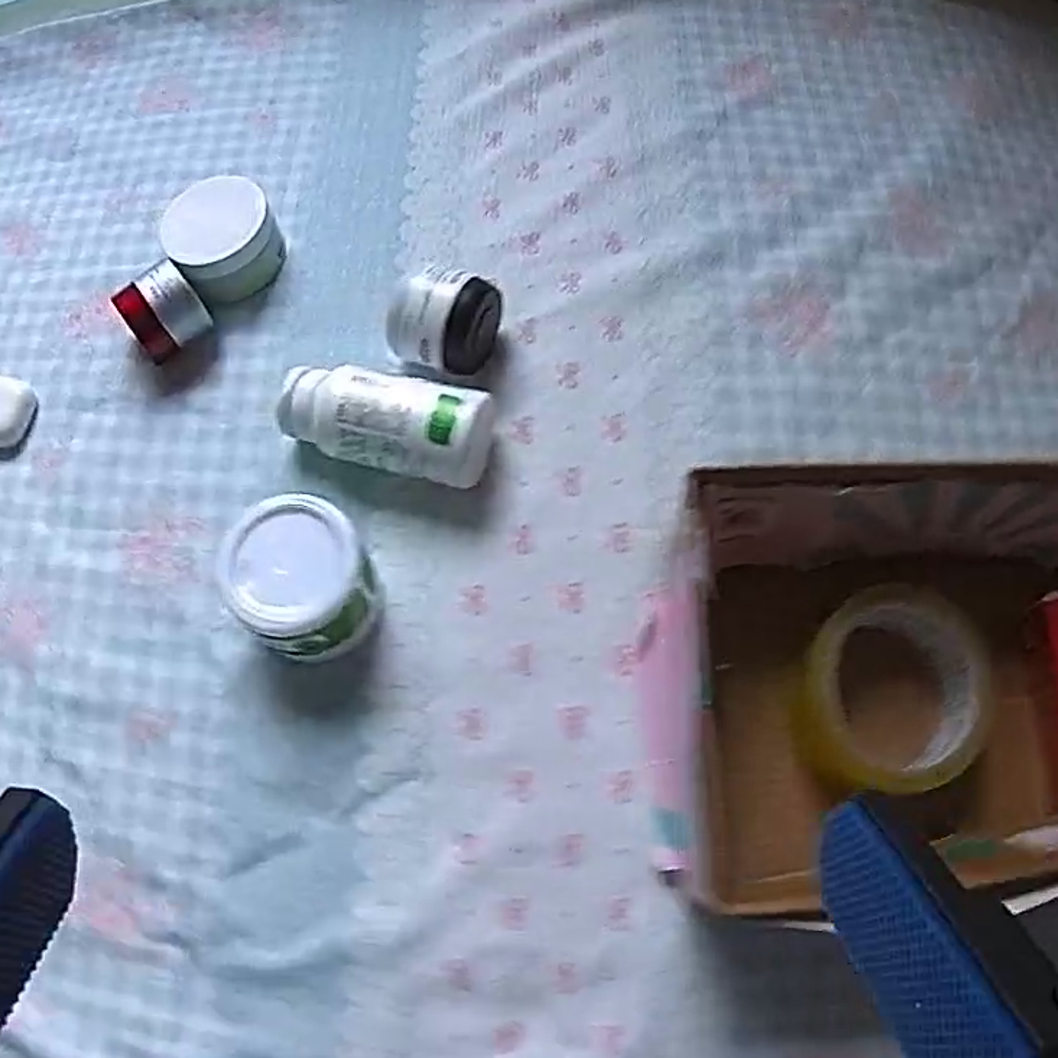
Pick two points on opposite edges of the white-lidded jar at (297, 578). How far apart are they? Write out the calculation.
Real size ≈ 6.5 cm
Edges: (232, 612), (362, 546)
Apparent size = √((362 − 232)² + (612 − 546)²) = 146 px
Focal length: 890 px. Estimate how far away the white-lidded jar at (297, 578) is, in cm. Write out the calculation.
Depth = focal length × real size ÷ apparent size = 890 × 6.5 ÷ 146 = 39.6 cm
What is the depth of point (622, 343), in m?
0.456
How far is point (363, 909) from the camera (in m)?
0.375
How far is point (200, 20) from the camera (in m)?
0.600
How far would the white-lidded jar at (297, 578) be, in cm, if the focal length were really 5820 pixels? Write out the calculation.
Depth = focal length × real size ÷ apparent size = 5820 × 6.5 ÷ 146 = 259.1 cm
